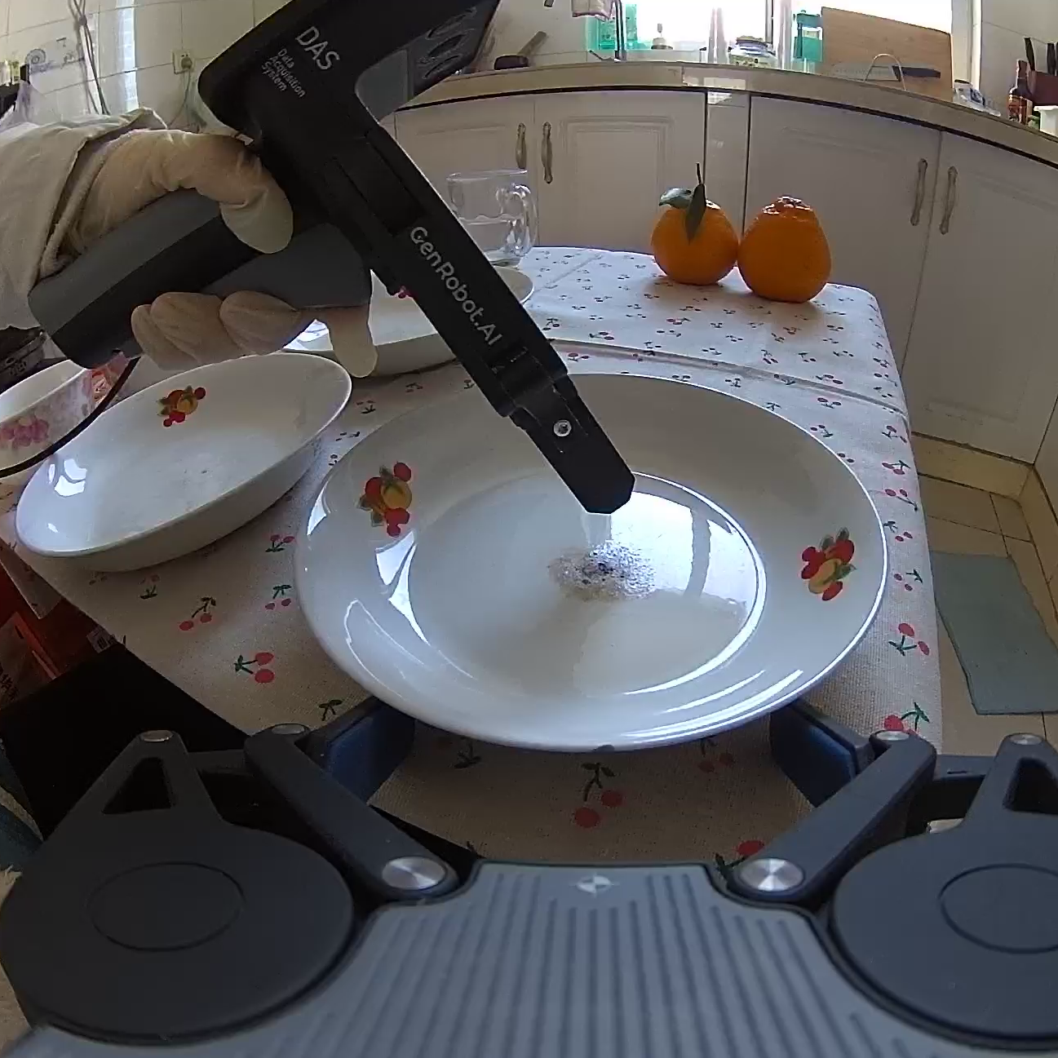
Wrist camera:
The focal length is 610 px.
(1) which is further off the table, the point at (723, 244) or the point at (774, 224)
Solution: The point at (774, 224).
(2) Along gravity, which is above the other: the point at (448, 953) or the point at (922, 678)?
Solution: The point at (448, 953).
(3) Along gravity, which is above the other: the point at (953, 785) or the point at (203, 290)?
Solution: The point at (203, 290).
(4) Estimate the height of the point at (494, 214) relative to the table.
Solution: 5.7 centimeters.
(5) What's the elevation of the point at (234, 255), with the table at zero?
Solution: 11.2 centimeters.
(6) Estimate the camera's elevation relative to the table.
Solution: 13.3 centimeters.
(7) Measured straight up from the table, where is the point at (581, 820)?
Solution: 0.0 centimeters.
